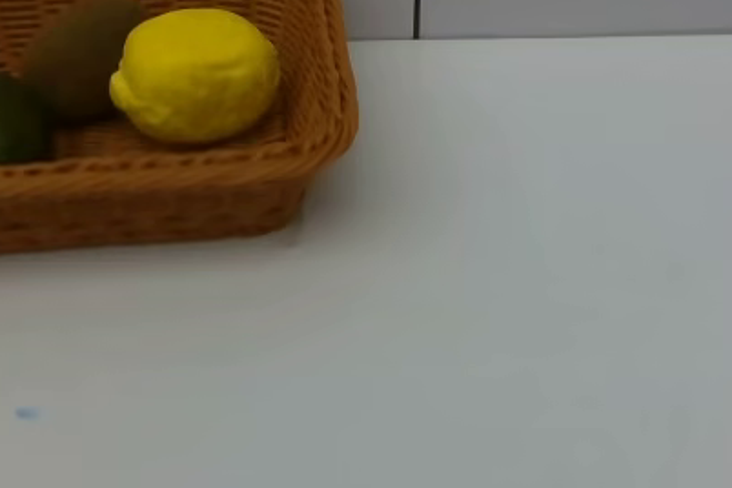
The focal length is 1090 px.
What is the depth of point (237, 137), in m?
0.588
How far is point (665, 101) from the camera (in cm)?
63.2
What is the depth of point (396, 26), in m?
0.663
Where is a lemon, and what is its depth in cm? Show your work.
Pixel: (197, 79)
Opposite edges: (113, 75), (277, 75)
Apparent size = 277 - 113 = 164 px
Actual size ≈ 8.2 cm
Distance from the camera = focal length × actual size / apparent size = 1090 × 8.2 / 164 = 54.5 cm
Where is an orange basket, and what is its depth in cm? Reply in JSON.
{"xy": [115, 188], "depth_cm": 48.1}
